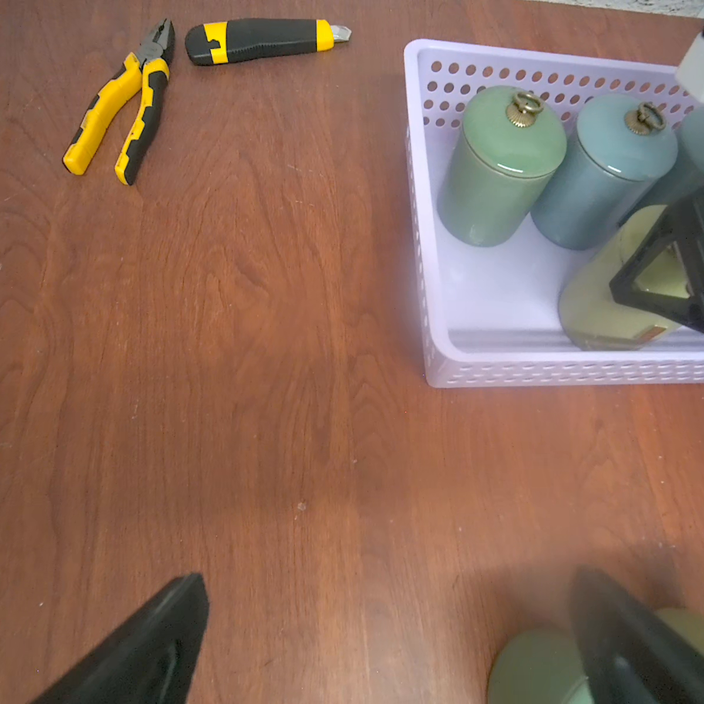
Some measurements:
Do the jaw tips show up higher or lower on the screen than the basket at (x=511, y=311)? The jaw tips are lower in the photo.
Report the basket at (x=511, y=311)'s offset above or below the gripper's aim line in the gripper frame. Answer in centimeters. It's 3.0 cm down.
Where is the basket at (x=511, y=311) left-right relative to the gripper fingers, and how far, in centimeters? 10.3 cm right, roughly.
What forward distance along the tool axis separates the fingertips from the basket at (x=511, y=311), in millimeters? Around 257 mm forward.
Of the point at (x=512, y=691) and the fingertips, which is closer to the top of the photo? The fingertips are nearer the top of the photo than the point at (x=512, y=691).
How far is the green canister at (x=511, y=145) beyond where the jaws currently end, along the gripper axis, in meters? 0.250 m more.
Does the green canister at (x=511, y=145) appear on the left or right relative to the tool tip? My answer: right.
